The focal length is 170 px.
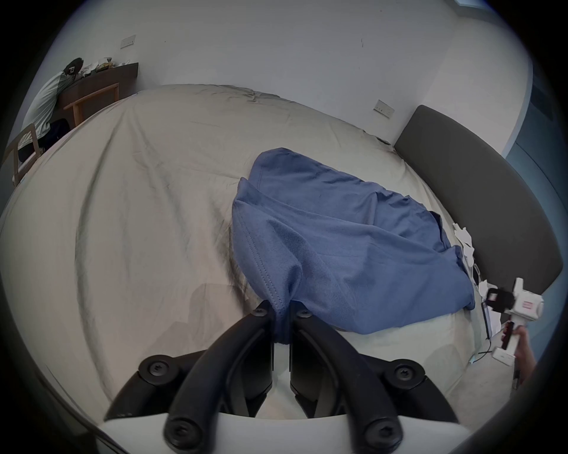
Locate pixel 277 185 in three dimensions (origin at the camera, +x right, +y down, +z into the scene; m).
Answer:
(-0.011, -0.070, 0.276)

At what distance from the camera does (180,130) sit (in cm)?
32.1

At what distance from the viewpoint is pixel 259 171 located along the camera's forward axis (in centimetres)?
28.3

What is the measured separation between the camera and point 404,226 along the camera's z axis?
33.8 centimetres

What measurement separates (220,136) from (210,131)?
1.42 inches

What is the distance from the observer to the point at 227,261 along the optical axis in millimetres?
176

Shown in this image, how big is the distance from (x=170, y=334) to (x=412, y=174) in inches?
46.21

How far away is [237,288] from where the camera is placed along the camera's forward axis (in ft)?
0.530

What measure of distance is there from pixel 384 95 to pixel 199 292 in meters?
1.535

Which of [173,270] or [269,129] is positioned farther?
[269,129]

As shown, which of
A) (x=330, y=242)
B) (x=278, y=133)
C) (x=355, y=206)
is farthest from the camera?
(x=278, y=133)

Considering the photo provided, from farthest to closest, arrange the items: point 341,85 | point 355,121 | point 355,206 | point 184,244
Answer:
point 355,121 > point 341,85 > point 355,206 > point 184,244

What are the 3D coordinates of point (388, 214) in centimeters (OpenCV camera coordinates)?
(24.2, -3.1, 34.4)

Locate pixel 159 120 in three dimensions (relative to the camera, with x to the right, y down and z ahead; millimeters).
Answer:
(-364, -315, 337)

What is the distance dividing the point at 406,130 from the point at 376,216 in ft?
4.253

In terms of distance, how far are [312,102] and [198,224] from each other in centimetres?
123.9

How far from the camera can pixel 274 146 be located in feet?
1.251

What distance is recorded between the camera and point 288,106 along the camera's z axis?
78.7cm

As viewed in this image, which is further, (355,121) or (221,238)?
(355,121)

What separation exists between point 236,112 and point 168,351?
663 mm

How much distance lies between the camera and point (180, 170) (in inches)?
9.34

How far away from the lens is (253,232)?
15.3 centimetres

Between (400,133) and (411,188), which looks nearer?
(411,188)
